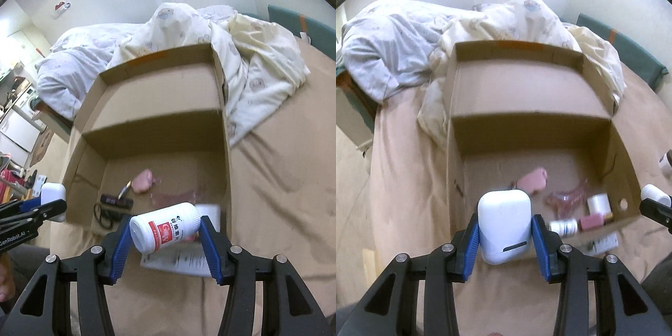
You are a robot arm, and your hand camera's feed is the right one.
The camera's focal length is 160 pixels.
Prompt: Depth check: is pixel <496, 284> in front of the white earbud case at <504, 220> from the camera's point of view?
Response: no

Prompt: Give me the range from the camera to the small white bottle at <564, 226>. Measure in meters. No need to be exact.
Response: 0.23 m

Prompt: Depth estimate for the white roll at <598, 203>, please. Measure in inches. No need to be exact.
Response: 10 in

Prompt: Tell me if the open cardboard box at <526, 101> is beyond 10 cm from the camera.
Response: yes

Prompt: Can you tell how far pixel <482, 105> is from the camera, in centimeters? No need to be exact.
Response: 22 cm

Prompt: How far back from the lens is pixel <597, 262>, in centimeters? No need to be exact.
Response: 6 cm

